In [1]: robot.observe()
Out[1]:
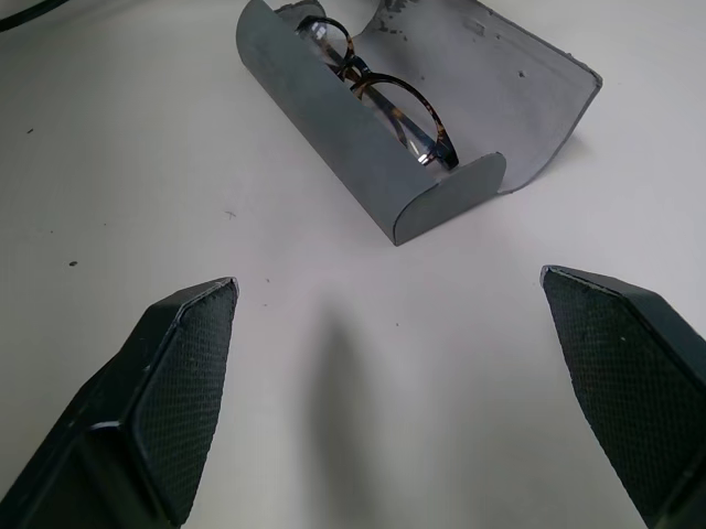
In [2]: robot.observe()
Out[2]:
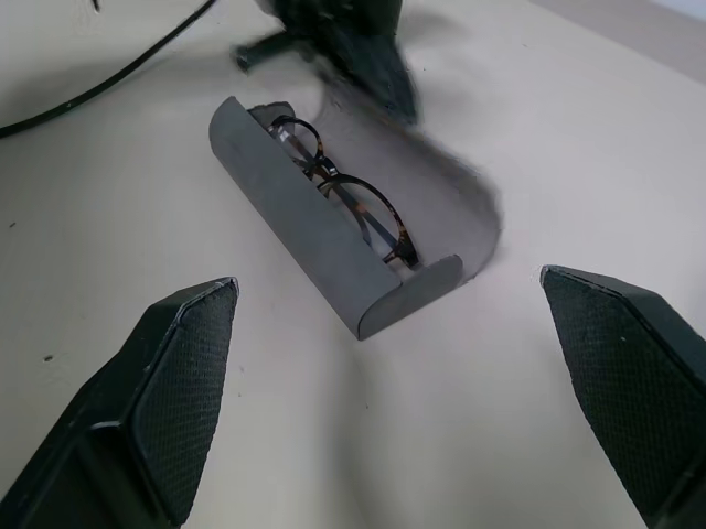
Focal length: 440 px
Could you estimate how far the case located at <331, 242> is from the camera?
18.8 cm
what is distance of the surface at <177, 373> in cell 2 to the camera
6.8 cm
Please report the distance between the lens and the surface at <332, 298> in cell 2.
18.7 cm
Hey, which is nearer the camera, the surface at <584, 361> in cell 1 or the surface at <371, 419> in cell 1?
the surface at <584, 361> in cell 1
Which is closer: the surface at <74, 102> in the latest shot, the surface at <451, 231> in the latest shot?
the surface at <451, 231> in the latest shot
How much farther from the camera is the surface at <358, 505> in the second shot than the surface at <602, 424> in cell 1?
6.2 cm
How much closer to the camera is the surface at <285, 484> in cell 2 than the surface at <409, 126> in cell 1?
6.2 cm
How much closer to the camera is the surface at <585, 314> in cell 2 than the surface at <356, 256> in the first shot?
9.1 cm
